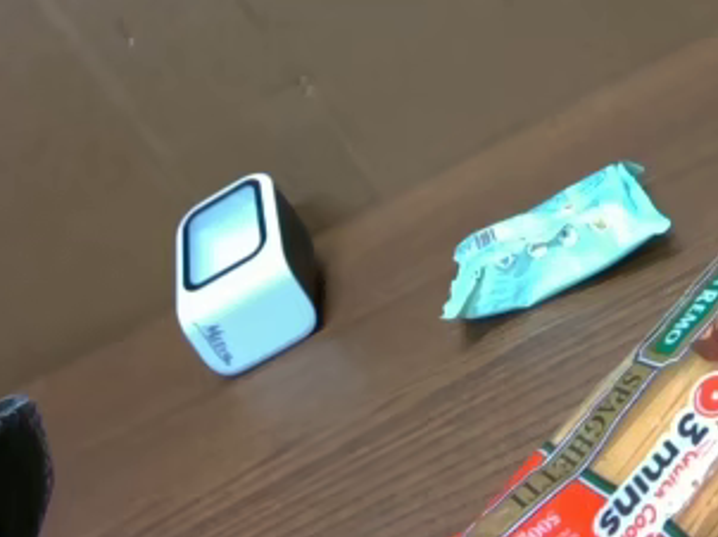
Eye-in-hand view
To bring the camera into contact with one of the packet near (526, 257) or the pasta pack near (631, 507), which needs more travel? the packet
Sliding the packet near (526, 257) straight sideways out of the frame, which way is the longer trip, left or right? left
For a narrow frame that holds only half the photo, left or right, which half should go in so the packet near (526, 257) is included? right
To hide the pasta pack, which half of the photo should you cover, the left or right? right
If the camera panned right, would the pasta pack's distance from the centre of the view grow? no
